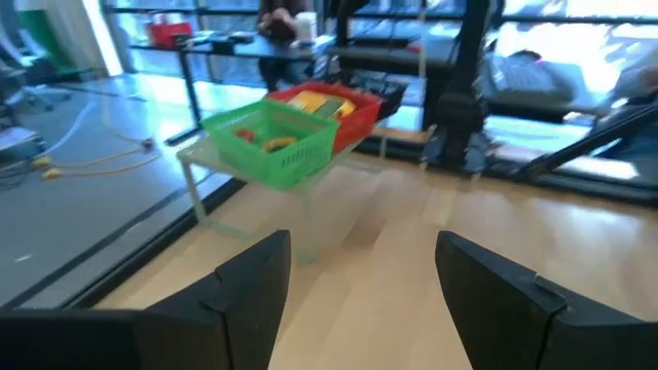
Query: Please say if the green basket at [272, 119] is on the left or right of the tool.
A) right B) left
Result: B
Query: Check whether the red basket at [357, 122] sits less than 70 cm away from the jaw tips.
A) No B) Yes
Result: B
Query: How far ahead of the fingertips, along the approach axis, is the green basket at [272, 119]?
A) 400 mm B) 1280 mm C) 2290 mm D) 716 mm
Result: A
